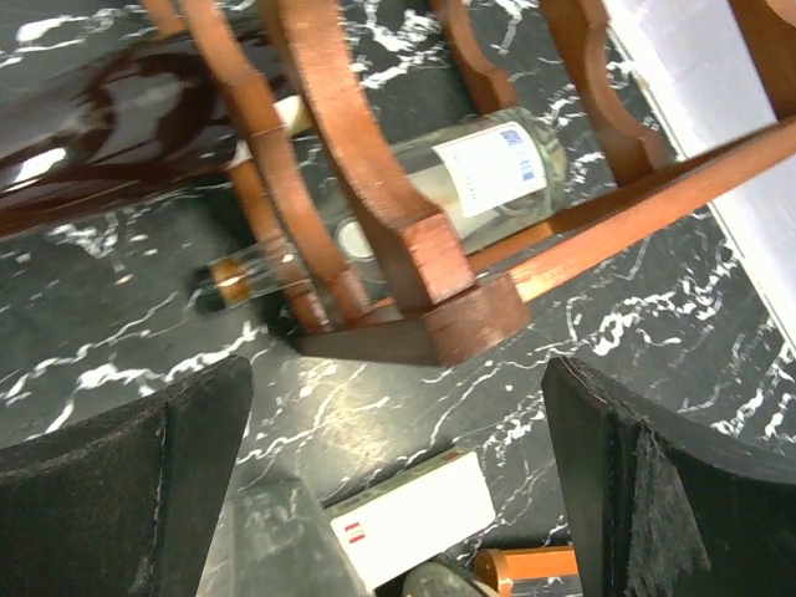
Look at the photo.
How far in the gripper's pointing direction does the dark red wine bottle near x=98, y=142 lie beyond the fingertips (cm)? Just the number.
12.4
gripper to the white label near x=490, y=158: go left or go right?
right
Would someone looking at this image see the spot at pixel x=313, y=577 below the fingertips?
yes
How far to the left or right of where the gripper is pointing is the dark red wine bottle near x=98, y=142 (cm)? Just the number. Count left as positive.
+13.5
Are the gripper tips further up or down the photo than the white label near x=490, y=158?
down
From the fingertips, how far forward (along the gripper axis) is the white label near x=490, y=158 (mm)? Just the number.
217
